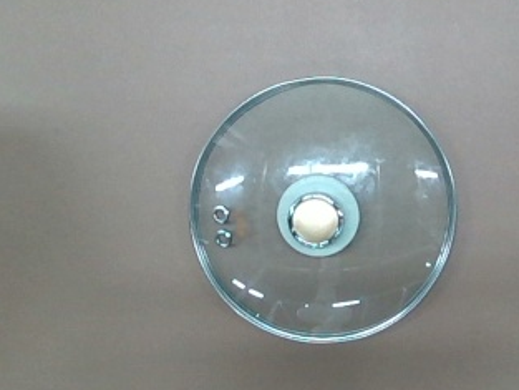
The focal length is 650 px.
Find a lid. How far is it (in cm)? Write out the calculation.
Location: (327, 214)
Opposite edges: (191, 209), (455, 209)
Apparent size = 455 − 191 = 264 px
True size ≈ 23.9 cm
Distance = focal length × true size ÷ apparent size = 650 × 23.9 ÷ 264 = 58.8 cm
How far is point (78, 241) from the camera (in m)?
0.593
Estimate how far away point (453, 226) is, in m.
0.577
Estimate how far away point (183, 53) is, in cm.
58.0
